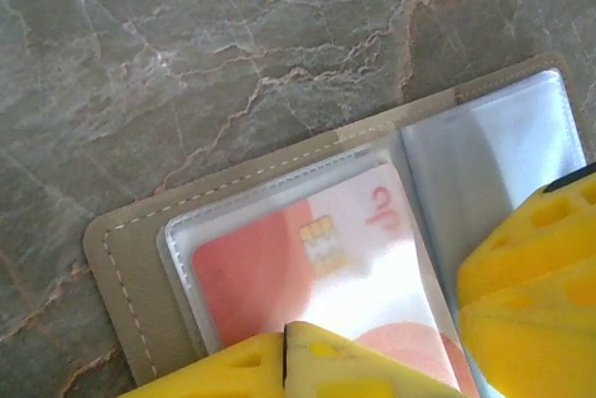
If the hand keeps moving straight where it points, how far until the fingertips are level with the pale card seen at <293, 268>, in inches?
0.6 inches.

Which way should you move, and how far in each direction, so you point directly at the card holder seen at <130, 257>, in inches?
Left: 1.2 inches, then up: 0.7 inches.

Depth of the card holder seen at <130, 257> from the viewer, in inches?
3.5 inches.

Along the gripper frame's vertical axis, how far is the pale card seen at <293, 268> from where the gripper points, in inches?
Up: 0.3 inches.

